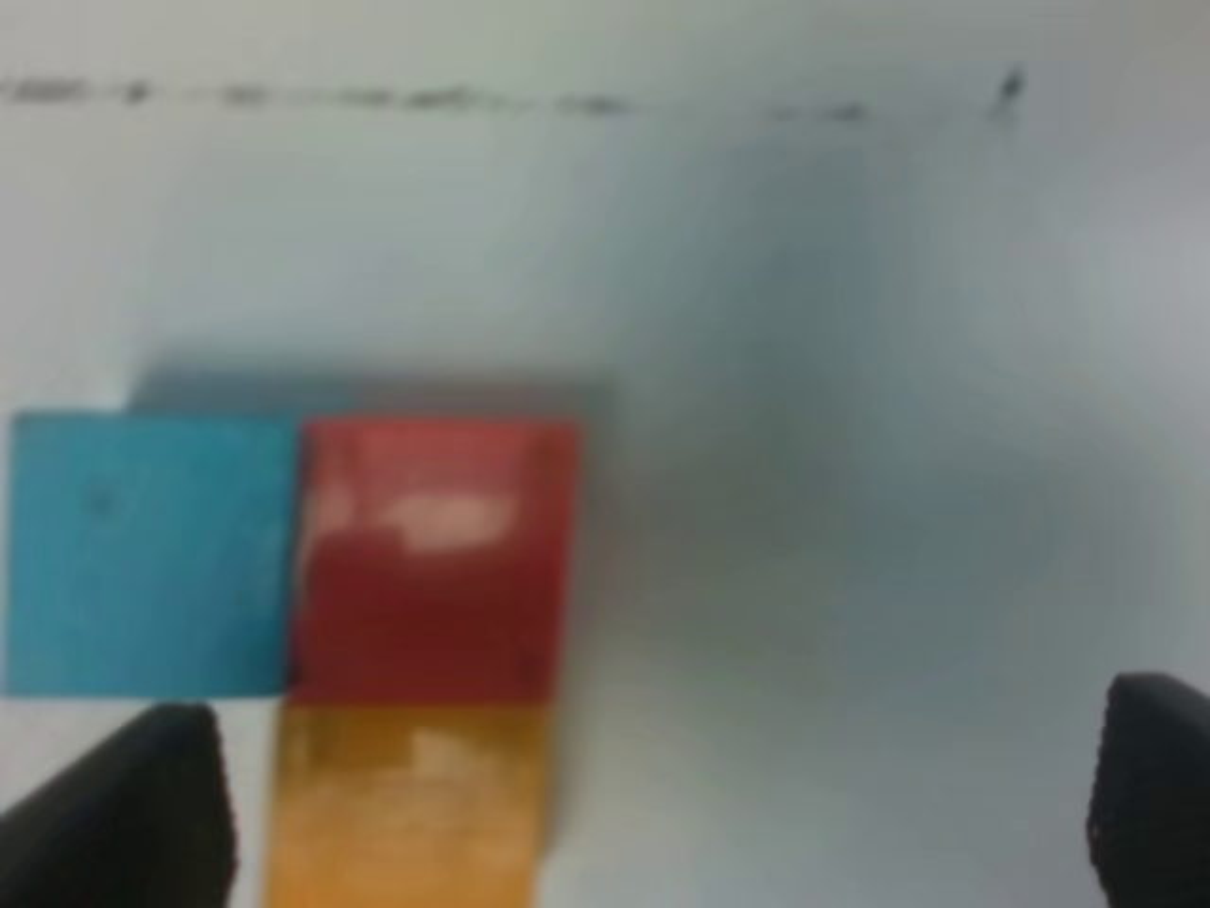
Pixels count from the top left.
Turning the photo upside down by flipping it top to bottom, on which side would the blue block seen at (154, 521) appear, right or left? left
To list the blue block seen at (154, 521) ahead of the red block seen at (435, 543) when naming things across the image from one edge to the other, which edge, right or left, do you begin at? left
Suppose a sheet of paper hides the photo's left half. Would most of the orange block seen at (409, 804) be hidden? yes
